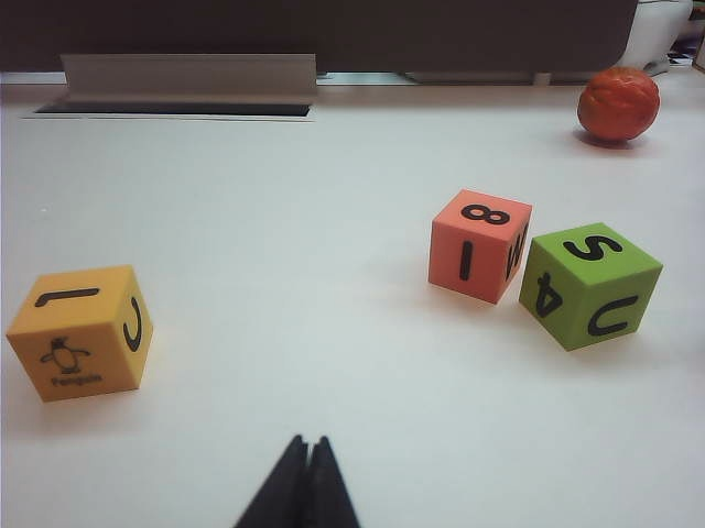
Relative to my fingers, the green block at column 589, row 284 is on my right.
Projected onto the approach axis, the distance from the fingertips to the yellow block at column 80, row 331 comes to five inches.
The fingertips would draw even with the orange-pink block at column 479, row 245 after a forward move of eight inches.
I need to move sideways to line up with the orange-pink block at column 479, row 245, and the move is three inches right.
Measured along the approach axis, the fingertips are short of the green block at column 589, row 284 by six inches.
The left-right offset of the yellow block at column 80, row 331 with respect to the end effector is five inches left.
